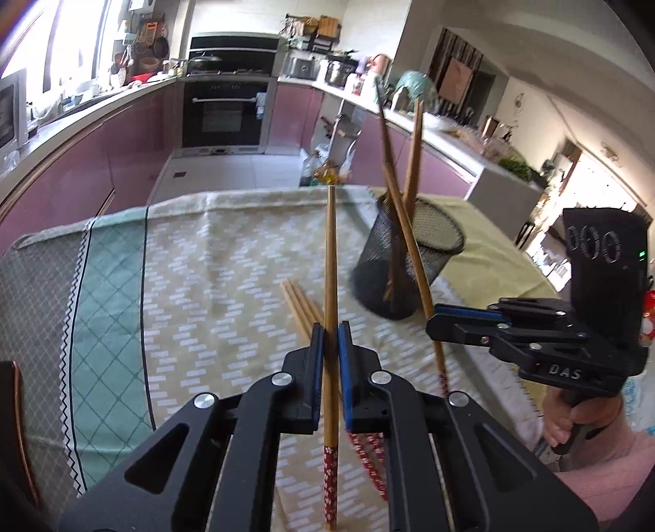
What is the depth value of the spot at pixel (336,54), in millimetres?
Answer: From the viewpoint of this photo, the spot at pixel (336,54) is 1518 mm away.
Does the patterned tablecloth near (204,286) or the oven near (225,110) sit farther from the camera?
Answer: Between the patterned tablecloth near (204,286) and the oven near (225,110), the object deeper in the scene is the oven.
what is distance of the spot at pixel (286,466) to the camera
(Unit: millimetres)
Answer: Relative to the camera, the spot at pixel (286,466) sits at a depth of 122 mm.
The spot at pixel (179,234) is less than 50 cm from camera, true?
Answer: yes
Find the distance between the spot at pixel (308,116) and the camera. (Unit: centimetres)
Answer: The range from the camera to the spot at pixel (308,116) is 205.1 cm.
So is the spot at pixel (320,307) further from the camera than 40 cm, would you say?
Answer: no
